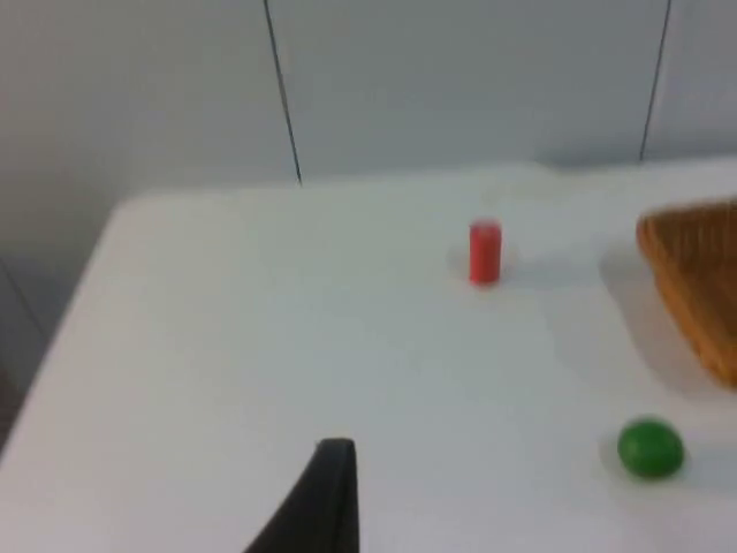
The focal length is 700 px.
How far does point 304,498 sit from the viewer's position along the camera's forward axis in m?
0.125

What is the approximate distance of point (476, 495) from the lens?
49.1cm

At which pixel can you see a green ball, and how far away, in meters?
(651, 447), 0.470 meters

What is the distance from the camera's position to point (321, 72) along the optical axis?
0.758m

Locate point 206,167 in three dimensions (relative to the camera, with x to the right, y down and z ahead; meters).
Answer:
(-0.195, -0.143, 0.831)

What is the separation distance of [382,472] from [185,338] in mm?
237

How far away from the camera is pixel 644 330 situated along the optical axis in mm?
606

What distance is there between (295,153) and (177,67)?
0.158 m

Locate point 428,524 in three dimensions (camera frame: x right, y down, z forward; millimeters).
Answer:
(37, 158, 476)

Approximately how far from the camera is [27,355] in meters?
1.044

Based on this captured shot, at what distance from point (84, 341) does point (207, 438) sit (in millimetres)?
182

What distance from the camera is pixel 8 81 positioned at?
0.747 metres

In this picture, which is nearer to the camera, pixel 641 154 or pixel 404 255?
pixel 404 255

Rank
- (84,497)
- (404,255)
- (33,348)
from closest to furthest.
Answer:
(84,497)
(404,255)
(33,348)

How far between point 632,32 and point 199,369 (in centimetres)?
55.7

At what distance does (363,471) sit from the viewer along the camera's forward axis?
51.4 cm

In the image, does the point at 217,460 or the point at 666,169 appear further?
the point at 666,169

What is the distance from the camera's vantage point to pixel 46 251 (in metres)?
0.910

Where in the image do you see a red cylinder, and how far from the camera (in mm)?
[484, 252], 643 mm
